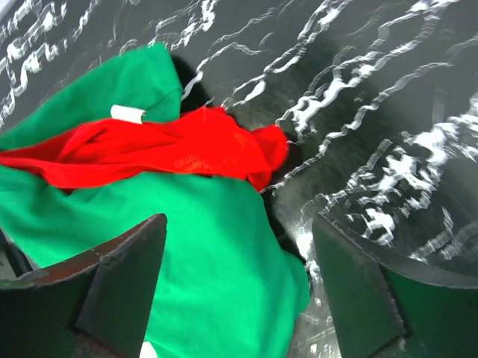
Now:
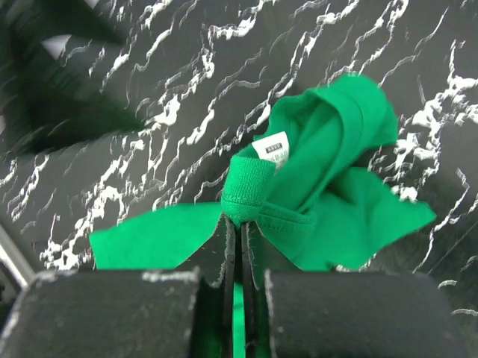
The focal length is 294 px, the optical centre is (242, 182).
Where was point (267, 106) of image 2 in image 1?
[261, 82]
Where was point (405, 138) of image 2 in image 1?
[398, 159]
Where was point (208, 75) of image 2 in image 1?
[205, 28]
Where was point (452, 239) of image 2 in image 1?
hidden
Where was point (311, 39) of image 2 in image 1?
[332, 9]
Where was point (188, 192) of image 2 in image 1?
hidden
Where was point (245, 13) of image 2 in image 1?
out of view
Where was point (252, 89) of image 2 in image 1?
[247, 56]
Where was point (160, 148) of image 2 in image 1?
hidden
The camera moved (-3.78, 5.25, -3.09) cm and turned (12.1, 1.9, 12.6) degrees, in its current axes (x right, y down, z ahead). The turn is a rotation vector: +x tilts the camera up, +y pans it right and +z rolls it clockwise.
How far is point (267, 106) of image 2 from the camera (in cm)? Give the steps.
Match in image 1: (261, 82)
Lens distortion: small
Without the rotation = (261, 82) rotated by (-12.1, -1.9, -12.6) degrees = (236, 147)
Parallax in y = 147 − 106 = 41 px
Pixels from centre = 147 − 182 = -35 px
Depth = (focal length × move down − pixels from centre × move ahead) / parallax = (294 × 5.25 − (-35) × (-3.09)) / 41 = (1543.5 − 108.15) / 41 = 1435.35 / 41 = 35.0 cm
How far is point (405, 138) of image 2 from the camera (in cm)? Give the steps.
Match in image 1: (398, 159)
Lens distortion: small
Without the rotation = (398, 159) rotated by (-12.1, -1.9, -12.6) degrees = (383, 189)
Parallax in y = 189 − 138 = 51 px
Pixels from centre = 189 − 182 = 7 px
Depth = (focal length × move down − pixels from centre × move ahead) / parallax = (294 × 5.25 − 7 × (-3.09)) / 51 = (1543.5 − (-21.63)) / 51 = 1565.13 / 51 = 30.7 cm
